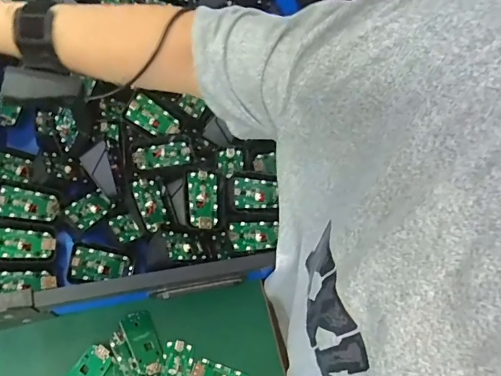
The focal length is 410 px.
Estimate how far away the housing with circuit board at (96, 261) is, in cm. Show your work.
Endpoints: (70, 261), (131, 273)
Real size ≈ 6.5 cm
Apparent size = √((131 - 70)² + (273 - 261)²) = 62 px
Distance = focal length × real size / apparent size = 410 × 6.5 / 62 = 43.0 cm
